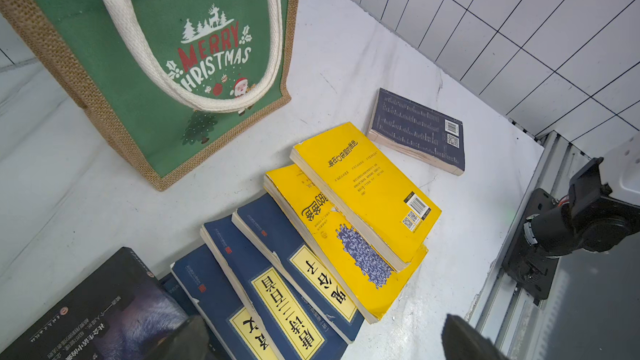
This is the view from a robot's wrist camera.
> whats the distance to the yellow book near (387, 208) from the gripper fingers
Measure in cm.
About 25.9 cm straight-line.
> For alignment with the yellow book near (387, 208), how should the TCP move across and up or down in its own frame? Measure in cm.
It's 9.4 cm right and 8.6 cm down in the gripper's frame.
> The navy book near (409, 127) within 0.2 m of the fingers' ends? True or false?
False.
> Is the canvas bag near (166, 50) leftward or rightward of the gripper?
That's left.
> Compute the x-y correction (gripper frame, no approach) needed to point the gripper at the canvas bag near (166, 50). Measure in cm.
The in-plane displacement from the gripper axis to the canvas bag near (166, 50) amounts to 13.7 cm left and 9.3 cm up.
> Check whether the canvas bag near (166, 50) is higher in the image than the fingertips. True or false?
True.
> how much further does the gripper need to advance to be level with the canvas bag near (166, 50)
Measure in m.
0.184 m forward.
